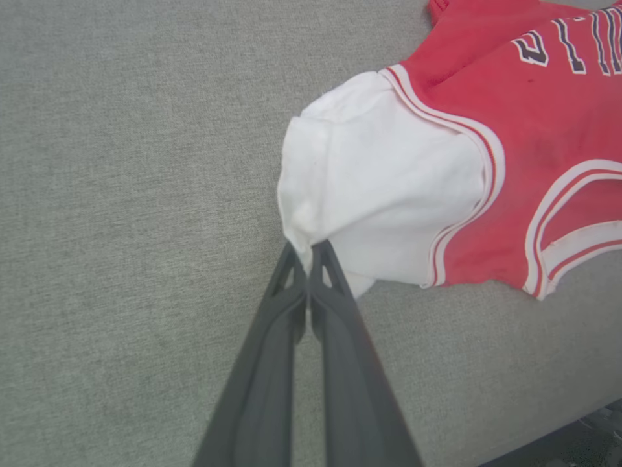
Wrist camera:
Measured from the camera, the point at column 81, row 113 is 0.19 m away.
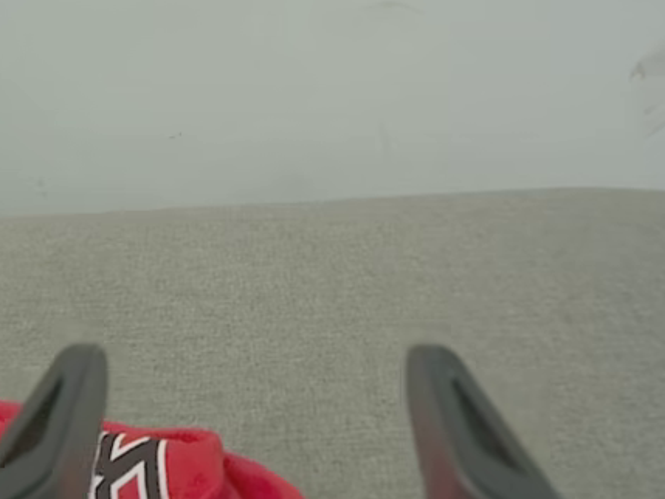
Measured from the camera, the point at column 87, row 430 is 0.09 m away.
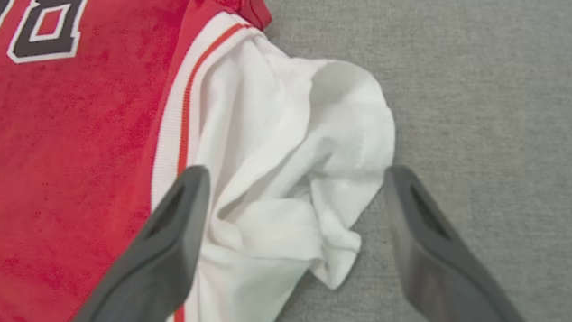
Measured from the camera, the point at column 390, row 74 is 0.22 m away.
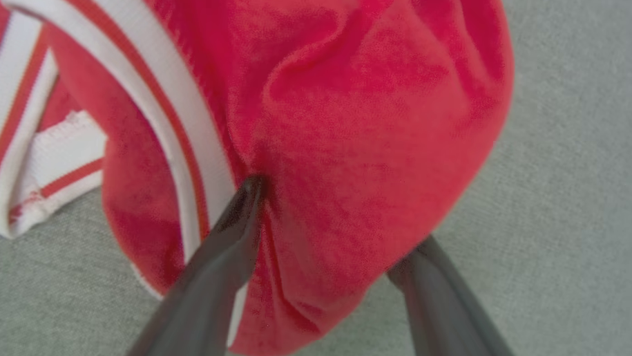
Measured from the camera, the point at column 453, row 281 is 0.07 m away.
